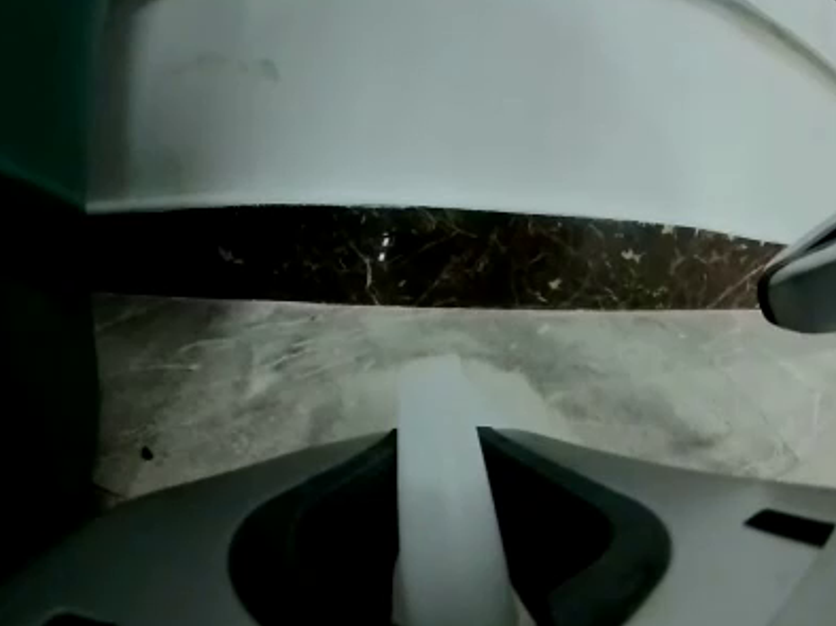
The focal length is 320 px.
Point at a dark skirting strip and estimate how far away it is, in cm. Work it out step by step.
Pixel: (457, 257)
Endpoints: (434, 307), (436, 211)
Span in pixels = √((436 - 434)² + (307 - 211)²) = 96 px
Real span ≈ 8.7 cm
Depth = focal length · real span / span in pixels = 320 · 8.7 / 96 = 29.0 cm
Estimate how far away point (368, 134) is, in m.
0.24
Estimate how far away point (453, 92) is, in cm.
22.9
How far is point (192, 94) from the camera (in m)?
0.21
